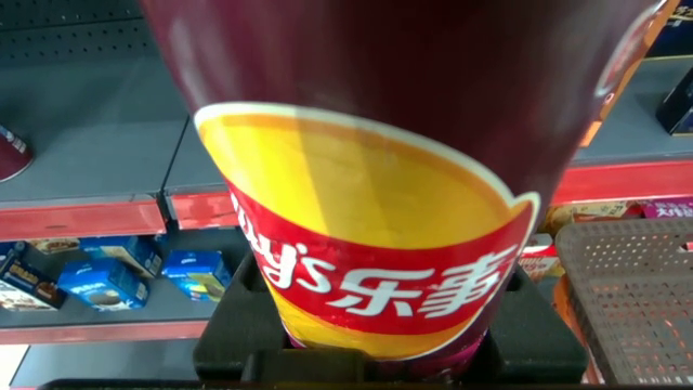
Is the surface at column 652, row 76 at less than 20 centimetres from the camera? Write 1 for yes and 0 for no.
0

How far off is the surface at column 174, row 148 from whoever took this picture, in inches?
I'd estimate 16.6 inches.

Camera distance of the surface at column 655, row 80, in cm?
The camera is 41.7 centimetres from the surface at column 655, row 80.

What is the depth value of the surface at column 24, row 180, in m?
That's 0.422 metres.

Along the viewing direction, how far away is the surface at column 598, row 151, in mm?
The surface at column 598, row 151 sits about 359 millimetres away.

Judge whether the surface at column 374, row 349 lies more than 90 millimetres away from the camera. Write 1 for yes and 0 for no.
0

